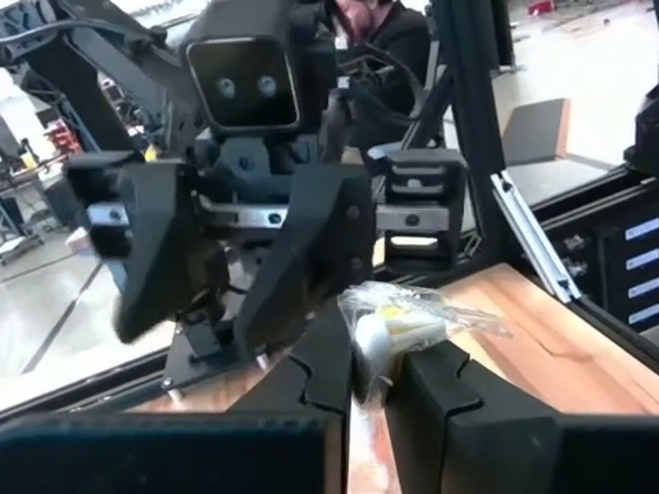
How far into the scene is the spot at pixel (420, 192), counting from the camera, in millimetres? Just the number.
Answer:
197
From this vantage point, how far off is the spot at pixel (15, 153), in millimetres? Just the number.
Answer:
4360
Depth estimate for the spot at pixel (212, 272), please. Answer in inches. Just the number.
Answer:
8.3
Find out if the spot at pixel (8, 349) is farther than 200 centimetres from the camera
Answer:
yes
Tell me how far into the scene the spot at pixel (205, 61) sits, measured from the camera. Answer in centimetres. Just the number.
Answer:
17.4
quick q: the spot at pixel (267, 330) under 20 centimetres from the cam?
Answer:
yes
